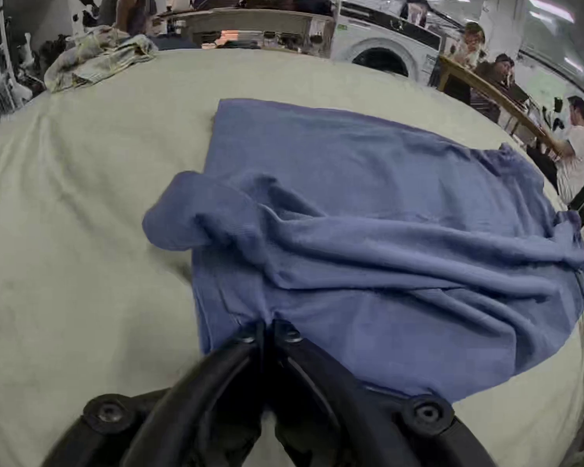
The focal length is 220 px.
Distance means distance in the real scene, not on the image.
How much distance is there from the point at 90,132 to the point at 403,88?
2.223ft

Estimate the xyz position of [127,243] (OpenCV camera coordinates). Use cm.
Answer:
(-9.5, 0.7, 10.4)

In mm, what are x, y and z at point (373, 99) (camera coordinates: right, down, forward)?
(151, -234, 330)

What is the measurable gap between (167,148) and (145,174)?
3.5 centimetres

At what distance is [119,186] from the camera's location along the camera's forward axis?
125mm

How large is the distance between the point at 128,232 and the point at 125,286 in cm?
3.5

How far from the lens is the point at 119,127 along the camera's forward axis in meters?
0.172

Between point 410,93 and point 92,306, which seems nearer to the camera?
point 92,306

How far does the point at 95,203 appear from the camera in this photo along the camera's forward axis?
113 mm

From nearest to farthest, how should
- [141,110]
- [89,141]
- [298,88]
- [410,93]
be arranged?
[89,141] < [141,110] < [298,88] < [410,93]

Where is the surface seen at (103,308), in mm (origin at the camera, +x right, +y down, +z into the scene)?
(-94, 40, 81)

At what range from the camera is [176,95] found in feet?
0.756

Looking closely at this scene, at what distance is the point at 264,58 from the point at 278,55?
108 mm

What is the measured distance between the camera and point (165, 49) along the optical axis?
2.513ft

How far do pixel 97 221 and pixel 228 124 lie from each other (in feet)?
0.453

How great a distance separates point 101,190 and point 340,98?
32.6 centimetres

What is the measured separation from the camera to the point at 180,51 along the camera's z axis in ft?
1.624

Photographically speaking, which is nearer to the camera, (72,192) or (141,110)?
(72,192)

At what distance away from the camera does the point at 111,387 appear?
0.062 meters

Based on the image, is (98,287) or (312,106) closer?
(98,287)

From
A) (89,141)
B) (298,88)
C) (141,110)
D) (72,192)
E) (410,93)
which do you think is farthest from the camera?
(410,93)

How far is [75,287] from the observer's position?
80mm

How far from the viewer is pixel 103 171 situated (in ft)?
0.432
